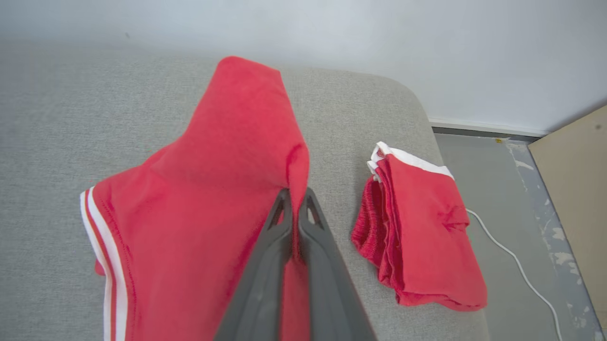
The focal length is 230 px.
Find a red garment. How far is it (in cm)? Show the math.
Location: (409, 237)
Endpoints: (389, 147), (428, 302)
Size in pixels = sqrt((428 - 389)^2 + (302 - 147)^2) = 160 px
Real size ≈ 16.2 cm
Depth = focal length * real size / size in pixels = 230 * 16.2 / 160 = 23.3 cm
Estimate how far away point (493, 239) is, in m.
0.718
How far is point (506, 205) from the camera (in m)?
0.781
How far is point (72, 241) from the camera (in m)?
0.206
